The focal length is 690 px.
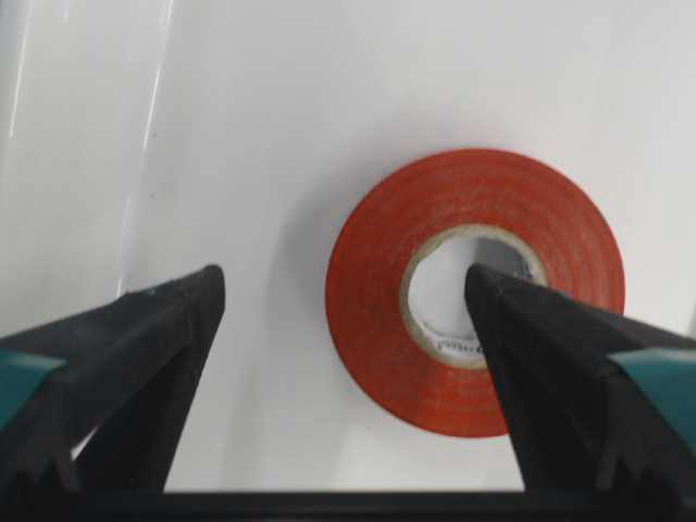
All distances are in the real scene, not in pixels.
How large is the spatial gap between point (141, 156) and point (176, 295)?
0.239 feet

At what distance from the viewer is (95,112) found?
0.590 ft

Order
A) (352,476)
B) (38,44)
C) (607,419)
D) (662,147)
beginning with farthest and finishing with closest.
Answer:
(352,476) → (662,147) → (38,44) → (607,419)

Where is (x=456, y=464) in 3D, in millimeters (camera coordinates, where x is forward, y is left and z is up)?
(204, -35, -62)

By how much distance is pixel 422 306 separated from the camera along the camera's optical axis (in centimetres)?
18.4

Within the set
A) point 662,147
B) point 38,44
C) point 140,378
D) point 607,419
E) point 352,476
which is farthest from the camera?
point 352,476

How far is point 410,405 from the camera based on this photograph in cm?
17.6

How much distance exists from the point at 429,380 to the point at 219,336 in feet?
0.215

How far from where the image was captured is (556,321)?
118 mm

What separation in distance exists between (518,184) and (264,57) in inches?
3.06

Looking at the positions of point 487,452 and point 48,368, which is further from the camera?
point 487,452

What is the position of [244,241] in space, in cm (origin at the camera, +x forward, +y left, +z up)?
(19.9, 2.7, 0.4)

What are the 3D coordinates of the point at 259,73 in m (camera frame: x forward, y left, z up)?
(0.191, 0.022, 0.050)

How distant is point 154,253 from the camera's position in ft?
0.662

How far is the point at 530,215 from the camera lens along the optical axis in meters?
0.168

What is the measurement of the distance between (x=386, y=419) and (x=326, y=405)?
0.71 inches

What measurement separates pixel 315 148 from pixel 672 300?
4.25 inches

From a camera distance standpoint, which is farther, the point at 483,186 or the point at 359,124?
the point at 359,124

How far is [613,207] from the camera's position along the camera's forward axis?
189 mm

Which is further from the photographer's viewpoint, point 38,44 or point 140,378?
point 38,44

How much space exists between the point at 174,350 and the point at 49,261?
0.068 meters

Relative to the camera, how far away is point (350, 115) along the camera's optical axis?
0.191m

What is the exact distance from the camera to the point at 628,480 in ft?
0.292
